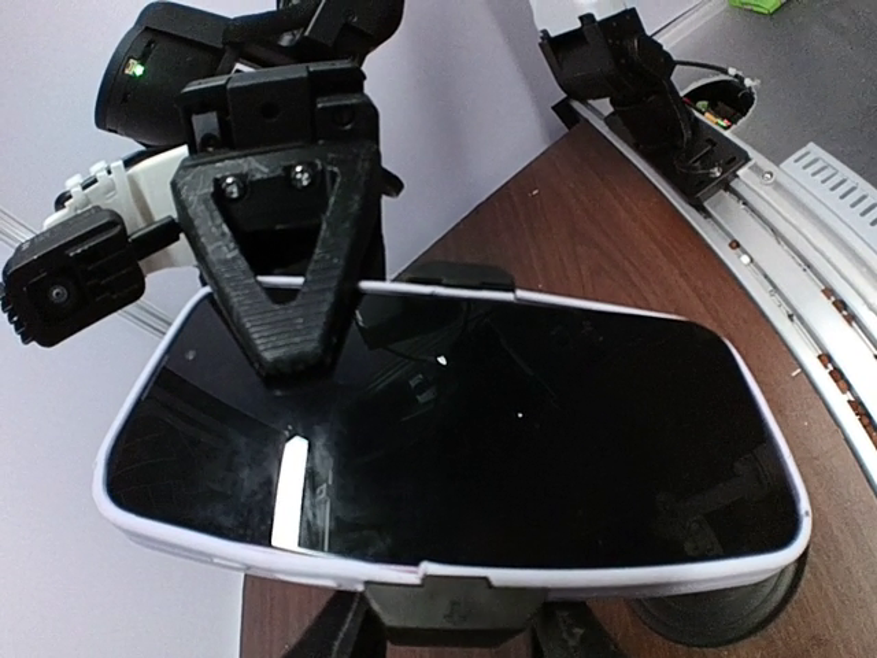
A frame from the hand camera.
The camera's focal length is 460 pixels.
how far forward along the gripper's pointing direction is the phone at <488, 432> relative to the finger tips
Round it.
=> approx. 0.01 m
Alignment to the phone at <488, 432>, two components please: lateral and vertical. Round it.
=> 0.01 m right and 0.04 m up
